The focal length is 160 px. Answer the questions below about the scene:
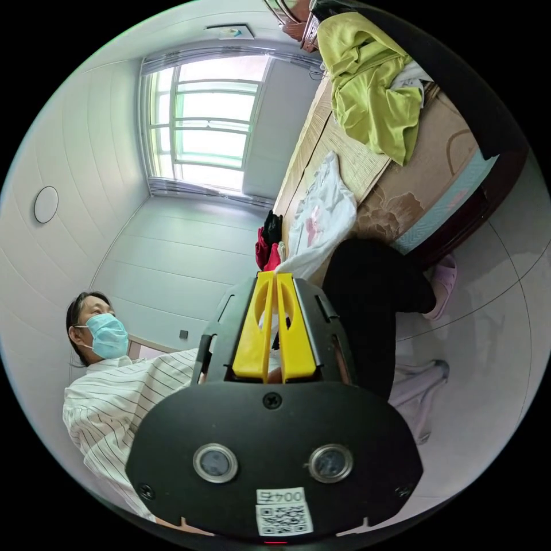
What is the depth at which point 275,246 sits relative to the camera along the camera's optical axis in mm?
1149

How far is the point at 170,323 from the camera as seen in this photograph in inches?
72.77

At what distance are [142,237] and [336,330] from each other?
329.5cm

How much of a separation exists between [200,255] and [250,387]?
8.997ft

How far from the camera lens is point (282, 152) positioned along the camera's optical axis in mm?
2235

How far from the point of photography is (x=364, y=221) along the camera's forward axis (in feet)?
1.257

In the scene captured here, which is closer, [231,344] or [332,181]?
[231,344]

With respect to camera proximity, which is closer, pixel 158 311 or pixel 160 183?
pixel 158 311

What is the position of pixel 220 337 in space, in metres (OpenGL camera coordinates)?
(-0.026, -0.027, -0.071)

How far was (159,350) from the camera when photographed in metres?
1.648

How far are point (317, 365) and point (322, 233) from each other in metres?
0.552

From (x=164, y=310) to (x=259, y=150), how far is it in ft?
9.715

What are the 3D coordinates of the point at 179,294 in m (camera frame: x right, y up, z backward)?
(-1.396, -0.185, -2.060)

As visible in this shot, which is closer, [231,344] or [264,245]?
[231,344]

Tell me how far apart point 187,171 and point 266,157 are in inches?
65.70

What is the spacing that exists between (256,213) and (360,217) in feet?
10.724

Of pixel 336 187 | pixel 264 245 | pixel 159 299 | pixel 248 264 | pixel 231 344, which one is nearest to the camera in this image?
pixel 231 344

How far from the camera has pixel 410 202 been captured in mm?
275

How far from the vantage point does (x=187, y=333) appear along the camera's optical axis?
1.888m

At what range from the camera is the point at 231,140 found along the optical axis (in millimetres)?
2101

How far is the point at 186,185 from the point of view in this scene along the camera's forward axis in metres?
2.616

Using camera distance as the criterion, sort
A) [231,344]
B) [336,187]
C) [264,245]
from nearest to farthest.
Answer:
1. [231,344]
2. [336,187]
3. [264,245]

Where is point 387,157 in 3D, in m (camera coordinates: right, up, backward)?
(0.265, 0.295, -0.257)
